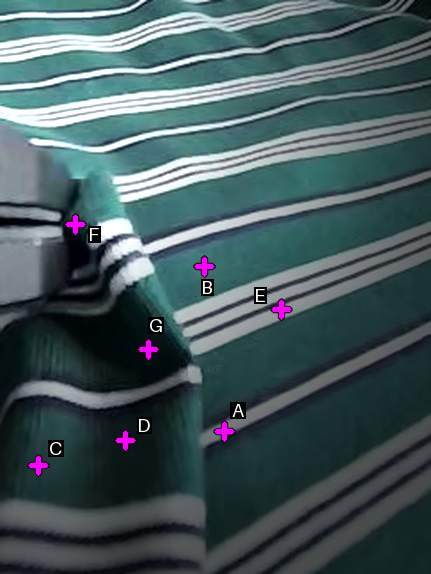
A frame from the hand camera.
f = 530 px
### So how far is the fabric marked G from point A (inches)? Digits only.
1.4

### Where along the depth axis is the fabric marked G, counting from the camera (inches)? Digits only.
3.0

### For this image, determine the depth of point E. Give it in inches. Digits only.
4.9

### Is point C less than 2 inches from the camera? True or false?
False

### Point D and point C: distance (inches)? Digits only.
0.4

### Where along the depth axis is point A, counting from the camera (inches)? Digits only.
4.2

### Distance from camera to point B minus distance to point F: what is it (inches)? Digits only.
1.8

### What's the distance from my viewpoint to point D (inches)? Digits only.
2.8

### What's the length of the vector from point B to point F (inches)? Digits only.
1.9

